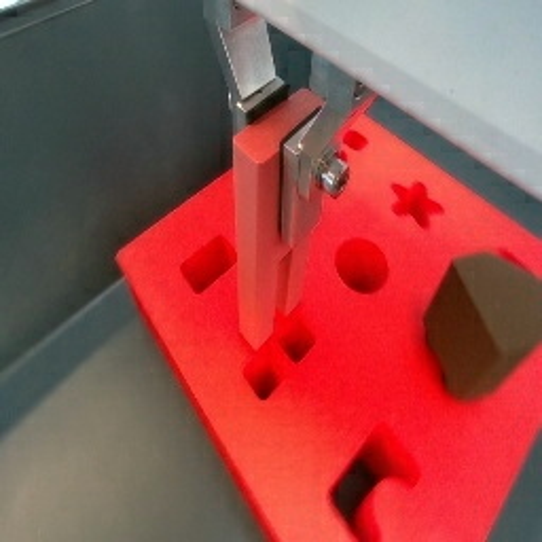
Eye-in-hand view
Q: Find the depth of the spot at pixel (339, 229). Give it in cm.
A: About 23.5 centimeters
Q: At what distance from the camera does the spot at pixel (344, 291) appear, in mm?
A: About 210 millimeters
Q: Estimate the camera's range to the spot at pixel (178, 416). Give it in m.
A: About 0.223 meters
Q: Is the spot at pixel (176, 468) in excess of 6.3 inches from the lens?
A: Yes
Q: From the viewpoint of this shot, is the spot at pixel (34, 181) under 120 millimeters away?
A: No
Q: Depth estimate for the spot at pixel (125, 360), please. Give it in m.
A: About 0.242 meters
